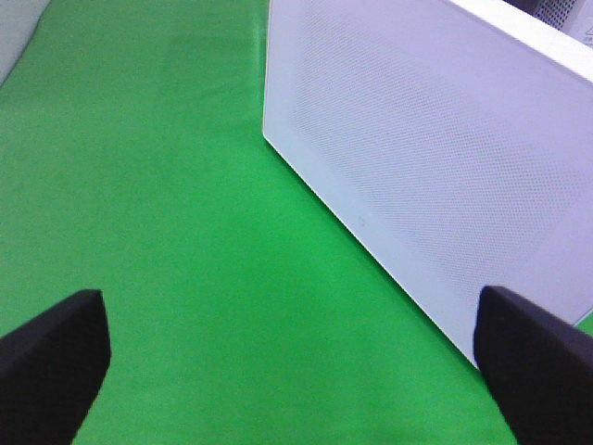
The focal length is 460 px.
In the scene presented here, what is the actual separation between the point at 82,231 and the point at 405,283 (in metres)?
0.30

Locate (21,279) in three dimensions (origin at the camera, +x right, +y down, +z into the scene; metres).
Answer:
(-0.235, 0.066, 0.398)

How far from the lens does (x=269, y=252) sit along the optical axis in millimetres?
436

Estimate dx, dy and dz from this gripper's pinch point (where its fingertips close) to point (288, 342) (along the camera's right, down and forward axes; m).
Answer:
(-0.005, 0.085, 0.260)

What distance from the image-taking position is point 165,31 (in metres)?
0.66

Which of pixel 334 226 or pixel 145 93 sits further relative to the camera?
pixel 145 93

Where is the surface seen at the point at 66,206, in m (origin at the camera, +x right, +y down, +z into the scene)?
(-0.224, 0.004, 0.452)

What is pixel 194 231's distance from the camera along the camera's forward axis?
44.4 cm

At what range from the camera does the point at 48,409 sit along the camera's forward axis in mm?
93

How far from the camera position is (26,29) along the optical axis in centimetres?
61.3

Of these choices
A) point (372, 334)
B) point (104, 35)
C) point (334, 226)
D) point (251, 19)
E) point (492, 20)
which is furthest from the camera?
point (251, 19)

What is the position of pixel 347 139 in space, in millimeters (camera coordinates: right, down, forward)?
(45, -54, 391)

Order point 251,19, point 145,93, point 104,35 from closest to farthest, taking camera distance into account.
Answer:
point 145,93
point 104,35
point 251,19

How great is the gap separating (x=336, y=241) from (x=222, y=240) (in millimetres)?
111

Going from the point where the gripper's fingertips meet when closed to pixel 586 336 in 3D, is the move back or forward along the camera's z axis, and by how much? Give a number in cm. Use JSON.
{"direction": "back", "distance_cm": 2.9}

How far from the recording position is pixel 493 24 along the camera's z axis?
244 mm

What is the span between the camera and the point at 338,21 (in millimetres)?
343

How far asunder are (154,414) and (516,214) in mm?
286

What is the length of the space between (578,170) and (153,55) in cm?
54.6

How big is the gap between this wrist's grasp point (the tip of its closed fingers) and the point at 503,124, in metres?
0.20

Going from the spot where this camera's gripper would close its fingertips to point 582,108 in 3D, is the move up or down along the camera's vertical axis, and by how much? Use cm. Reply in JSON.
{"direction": "up", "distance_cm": 7.7}

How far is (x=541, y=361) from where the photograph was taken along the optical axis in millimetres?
94

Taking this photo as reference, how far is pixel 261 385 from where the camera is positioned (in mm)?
357

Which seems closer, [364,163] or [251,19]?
[364,163]

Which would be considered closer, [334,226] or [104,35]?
[334,226]

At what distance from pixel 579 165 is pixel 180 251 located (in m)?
0.32

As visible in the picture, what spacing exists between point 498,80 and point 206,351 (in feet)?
0.94
